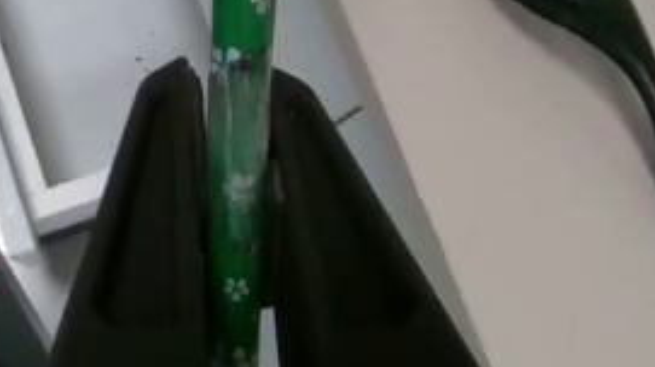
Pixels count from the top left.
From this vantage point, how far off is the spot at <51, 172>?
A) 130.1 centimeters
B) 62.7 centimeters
B
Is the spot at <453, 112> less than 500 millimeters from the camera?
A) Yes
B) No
A
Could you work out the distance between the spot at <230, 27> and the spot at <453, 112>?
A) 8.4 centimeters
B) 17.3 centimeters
B
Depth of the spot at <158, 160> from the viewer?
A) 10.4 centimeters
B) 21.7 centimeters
A
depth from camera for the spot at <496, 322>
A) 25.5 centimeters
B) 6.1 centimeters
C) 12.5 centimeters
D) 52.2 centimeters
A
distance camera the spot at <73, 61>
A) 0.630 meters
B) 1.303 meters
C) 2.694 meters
A
